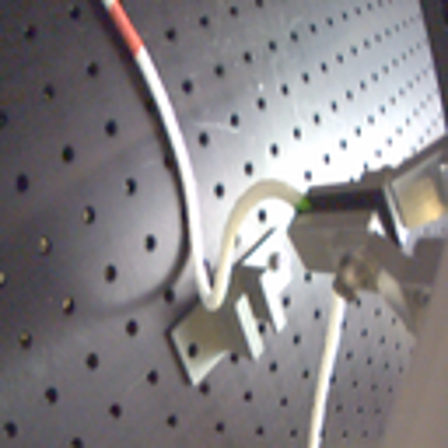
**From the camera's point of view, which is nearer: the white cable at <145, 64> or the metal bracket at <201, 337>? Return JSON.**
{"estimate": "white cable"}

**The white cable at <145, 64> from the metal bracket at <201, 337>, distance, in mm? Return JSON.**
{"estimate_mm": 115}

